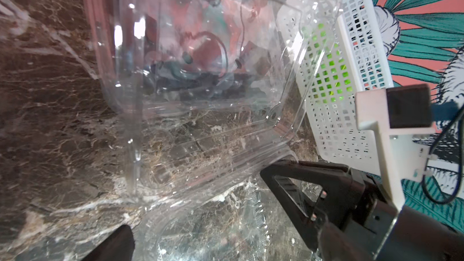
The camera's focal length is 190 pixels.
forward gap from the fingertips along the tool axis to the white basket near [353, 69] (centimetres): 19.7
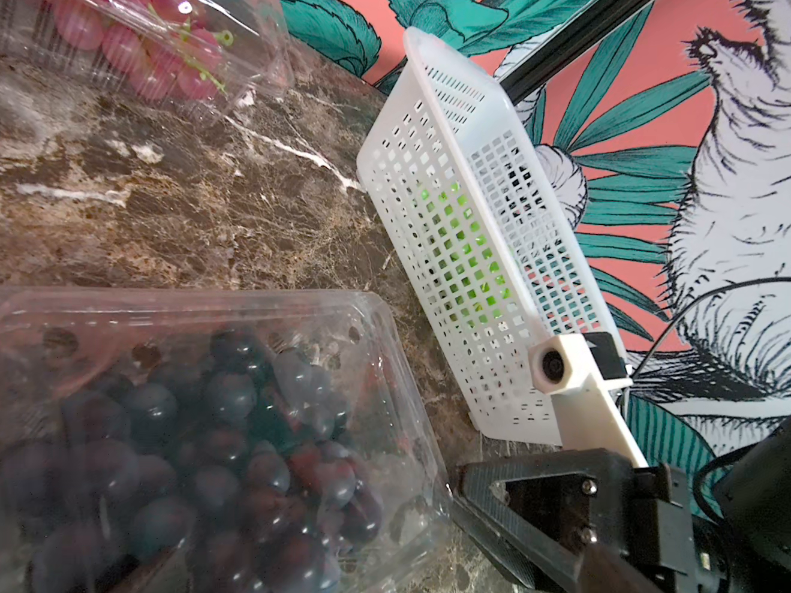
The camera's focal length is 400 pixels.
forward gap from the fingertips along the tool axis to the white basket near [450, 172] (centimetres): 25.5
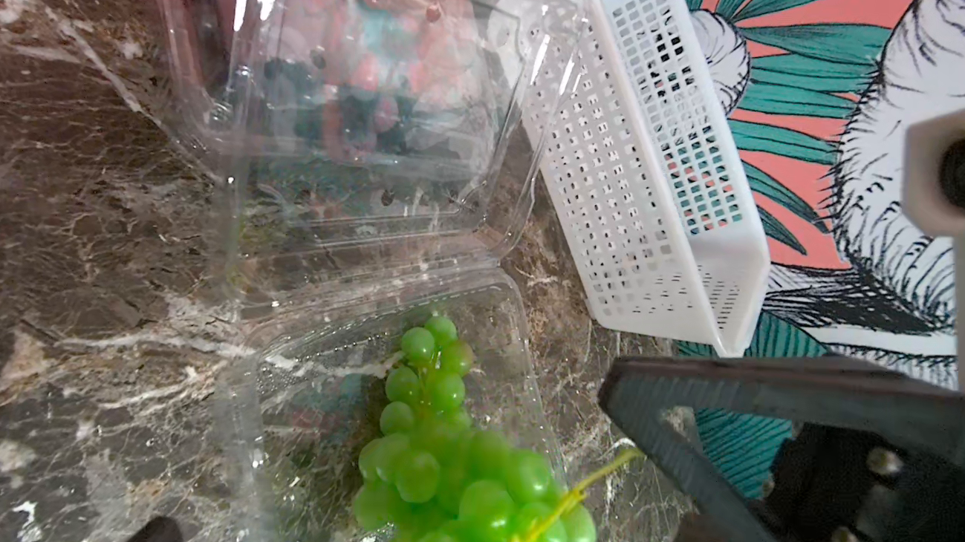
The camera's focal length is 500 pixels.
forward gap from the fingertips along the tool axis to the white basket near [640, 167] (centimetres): 27.8
